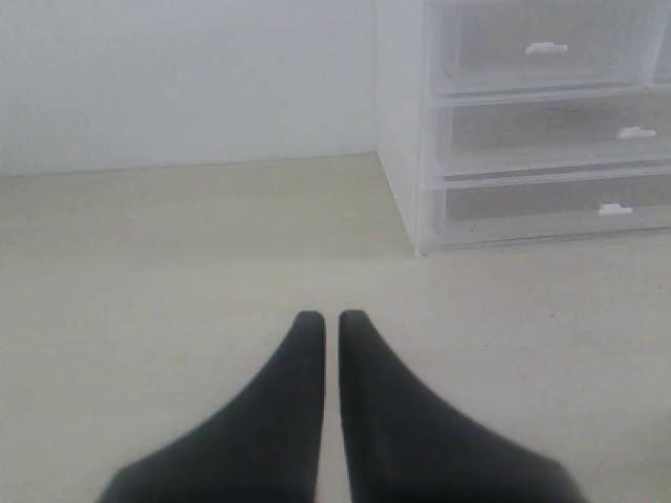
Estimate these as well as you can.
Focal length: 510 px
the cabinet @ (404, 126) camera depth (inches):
19.2
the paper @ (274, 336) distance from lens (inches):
not in view
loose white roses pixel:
not visible
